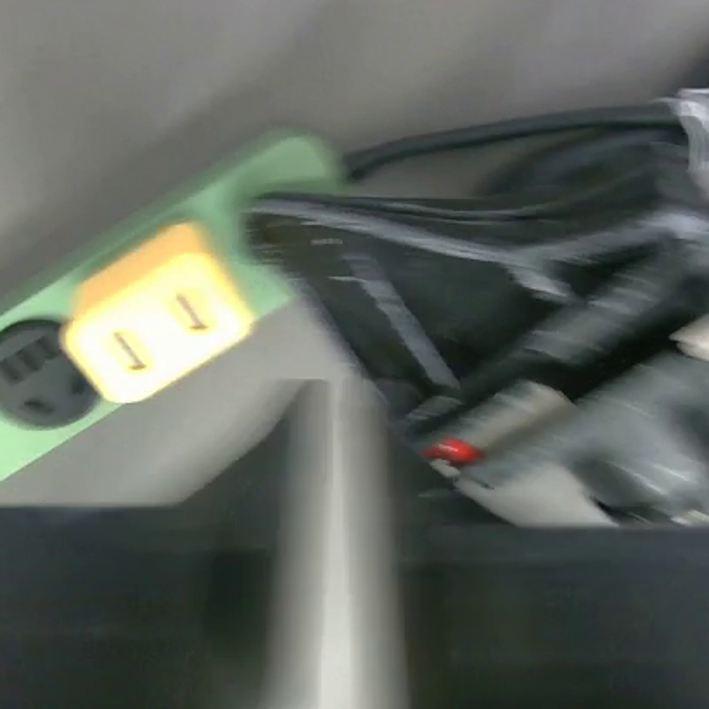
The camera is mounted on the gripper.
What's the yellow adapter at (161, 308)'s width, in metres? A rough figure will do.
0.04 m
